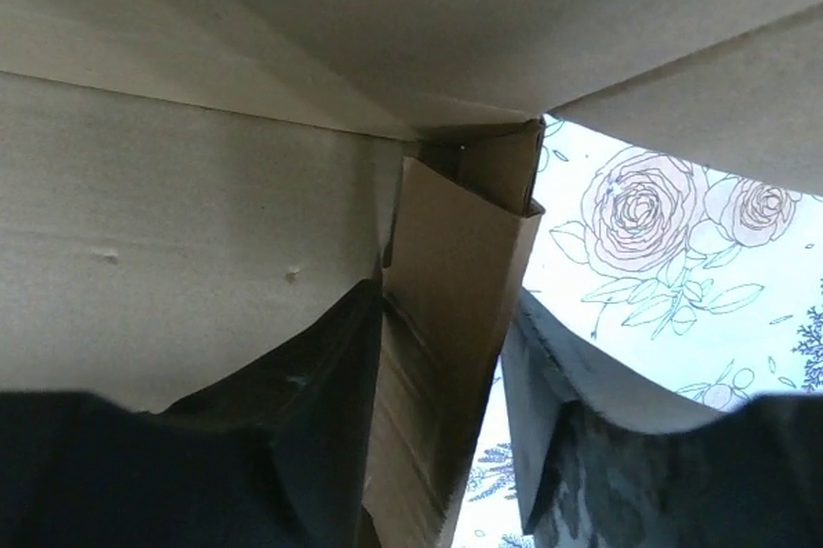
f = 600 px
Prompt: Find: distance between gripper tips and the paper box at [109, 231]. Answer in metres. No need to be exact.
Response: About 0.08 m

